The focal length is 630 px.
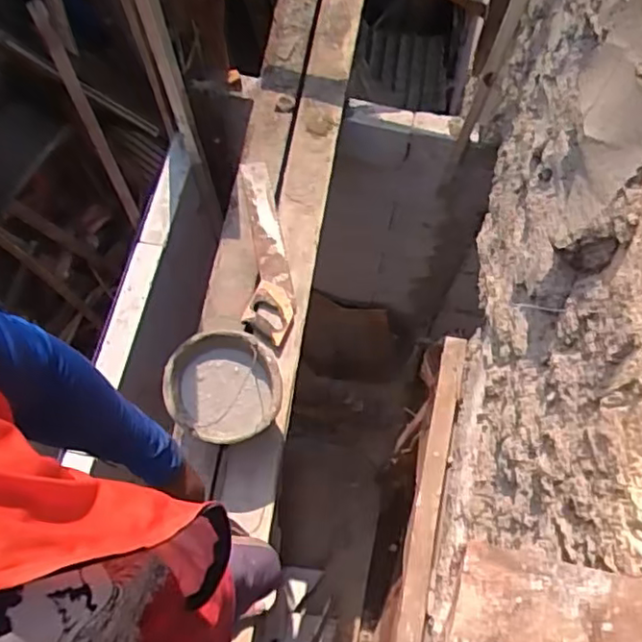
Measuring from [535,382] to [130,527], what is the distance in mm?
657

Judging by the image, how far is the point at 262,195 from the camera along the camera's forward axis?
164.0cm

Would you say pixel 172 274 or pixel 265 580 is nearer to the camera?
pixel 265 580

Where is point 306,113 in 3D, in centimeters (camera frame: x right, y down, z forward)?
(-4.1, -56.7, 173.2)

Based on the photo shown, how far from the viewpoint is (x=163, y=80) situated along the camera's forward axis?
1.50m

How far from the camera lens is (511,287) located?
3.528 ft

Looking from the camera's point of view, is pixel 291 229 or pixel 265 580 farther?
pixel 291 229

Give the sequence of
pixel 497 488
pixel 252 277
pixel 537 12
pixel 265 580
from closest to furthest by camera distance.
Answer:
1. pixel 265 580
2. pixel 497 488
3. pixel 537 12
4. pixel 252 277

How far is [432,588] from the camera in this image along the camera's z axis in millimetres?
1109

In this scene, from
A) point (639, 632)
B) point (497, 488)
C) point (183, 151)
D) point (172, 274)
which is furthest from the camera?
point (172, 274)

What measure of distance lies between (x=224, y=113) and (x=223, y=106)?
0.105ft

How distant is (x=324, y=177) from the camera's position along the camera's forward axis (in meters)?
1.66

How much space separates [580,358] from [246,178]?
3.778 ft

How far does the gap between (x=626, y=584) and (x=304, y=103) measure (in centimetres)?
155.6

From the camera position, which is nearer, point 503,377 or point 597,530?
point 597,530

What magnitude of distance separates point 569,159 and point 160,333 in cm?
152.2

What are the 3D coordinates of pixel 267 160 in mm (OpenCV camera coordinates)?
(-142, -430, 1688)

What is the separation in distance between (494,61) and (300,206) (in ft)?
1.98

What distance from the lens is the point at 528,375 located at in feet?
2.92

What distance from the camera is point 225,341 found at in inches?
53.29

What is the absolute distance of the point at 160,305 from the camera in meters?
2.05

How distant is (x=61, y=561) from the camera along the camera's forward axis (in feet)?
0.86

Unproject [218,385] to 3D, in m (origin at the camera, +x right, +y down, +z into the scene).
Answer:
(-0.224, 0.142, 1.381)
